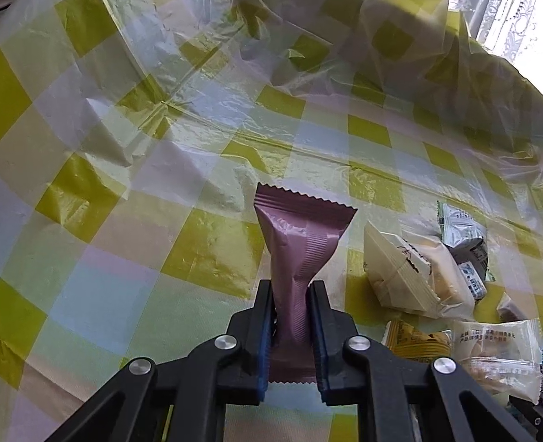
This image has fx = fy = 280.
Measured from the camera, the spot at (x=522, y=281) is 19.9 centimeters away.
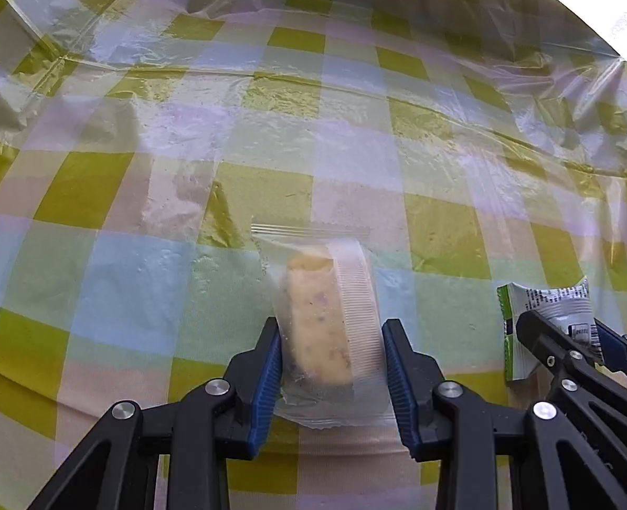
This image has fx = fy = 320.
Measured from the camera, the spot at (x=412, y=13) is 34.1 centimeters away.
